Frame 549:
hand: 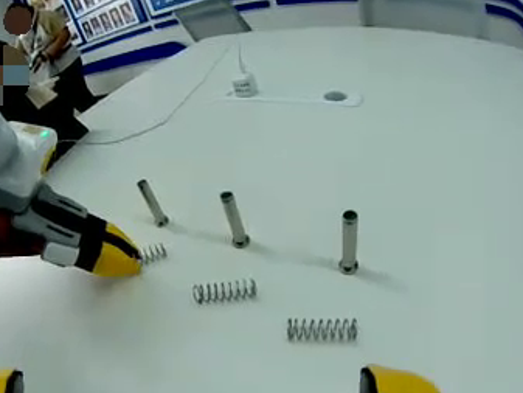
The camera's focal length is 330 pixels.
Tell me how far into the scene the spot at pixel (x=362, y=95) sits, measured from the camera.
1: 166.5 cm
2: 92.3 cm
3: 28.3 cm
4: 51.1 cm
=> 4: 51.1 cm
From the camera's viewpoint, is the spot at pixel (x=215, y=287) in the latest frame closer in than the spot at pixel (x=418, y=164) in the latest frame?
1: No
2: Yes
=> 2: Yes
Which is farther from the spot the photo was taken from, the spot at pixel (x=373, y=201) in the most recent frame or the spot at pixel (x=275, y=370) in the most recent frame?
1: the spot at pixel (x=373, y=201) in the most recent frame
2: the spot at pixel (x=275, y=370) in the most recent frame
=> 1: the spot at pixel (x=373, y=201) in the most recent frame
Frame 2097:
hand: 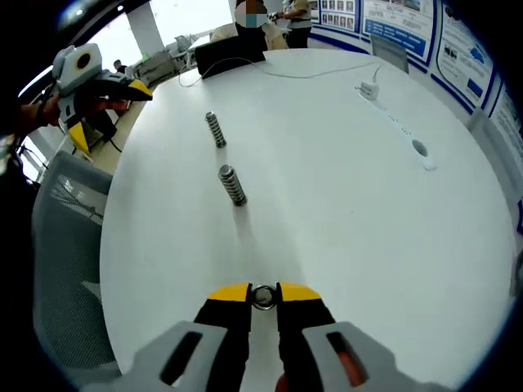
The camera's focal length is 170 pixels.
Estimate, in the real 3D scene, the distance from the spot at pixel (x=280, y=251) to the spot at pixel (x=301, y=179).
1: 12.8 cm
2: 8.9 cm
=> 2: 8.9 cm
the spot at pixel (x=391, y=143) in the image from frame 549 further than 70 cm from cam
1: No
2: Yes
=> 1: No
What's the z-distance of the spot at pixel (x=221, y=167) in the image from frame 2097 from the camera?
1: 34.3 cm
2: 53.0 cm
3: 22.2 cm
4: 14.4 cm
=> 4: 14.4 cm
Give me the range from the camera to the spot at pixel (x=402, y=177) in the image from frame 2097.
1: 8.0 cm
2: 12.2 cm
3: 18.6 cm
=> 3: 18.6 cm
